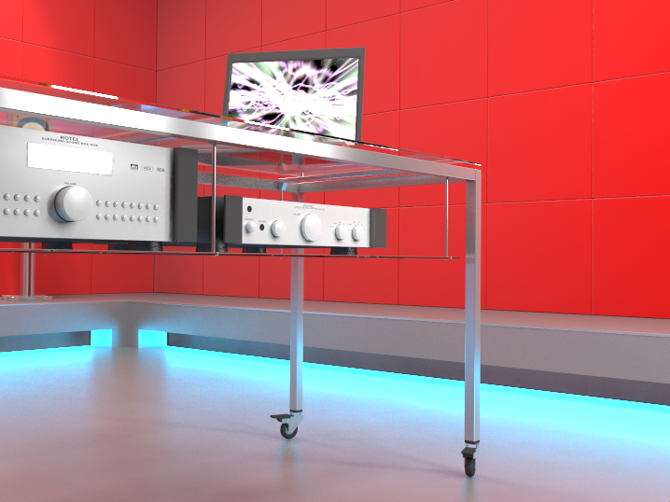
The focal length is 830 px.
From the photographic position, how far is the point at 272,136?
135cm

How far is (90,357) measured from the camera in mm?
3880

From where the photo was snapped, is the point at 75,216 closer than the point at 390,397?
Yes

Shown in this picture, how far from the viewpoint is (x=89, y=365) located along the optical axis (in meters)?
3.60

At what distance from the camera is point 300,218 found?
57.7 inches

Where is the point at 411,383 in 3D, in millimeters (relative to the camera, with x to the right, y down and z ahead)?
(297, 513, 3245)

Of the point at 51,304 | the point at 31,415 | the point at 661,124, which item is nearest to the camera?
the point at 31,415

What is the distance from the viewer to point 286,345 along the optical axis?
12.9 ft

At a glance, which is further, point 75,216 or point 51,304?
point 51,304

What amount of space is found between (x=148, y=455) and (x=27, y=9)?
370cm

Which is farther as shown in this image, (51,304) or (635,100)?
(51,304)

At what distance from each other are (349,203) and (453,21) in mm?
1072

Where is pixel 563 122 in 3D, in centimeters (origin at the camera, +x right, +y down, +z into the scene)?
(100, -57, 372)

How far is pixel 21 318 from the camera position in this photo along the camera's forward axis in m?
3.92

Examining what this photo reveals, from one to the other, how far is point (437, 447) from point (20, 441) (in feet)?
3.48

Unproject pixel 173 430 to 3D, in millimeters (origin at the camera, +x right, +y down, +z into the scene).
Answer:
(-445, 493, 2250)

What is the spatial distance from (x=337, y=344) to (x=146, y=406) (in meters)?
1.06

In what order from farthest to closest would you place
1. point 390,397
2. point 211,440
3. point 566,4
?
1. point 566,4
2. point 390,397
3. point 211,440

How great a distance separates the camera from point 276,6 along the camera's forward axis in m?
4.84

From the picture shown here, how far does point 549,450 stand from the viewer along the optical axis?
83.4 inches

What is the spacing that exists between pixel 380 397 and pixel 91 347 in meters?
2.06

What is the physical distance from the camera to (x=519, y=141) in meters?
3.85

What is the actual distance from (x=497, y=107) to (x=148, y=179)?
2958mm
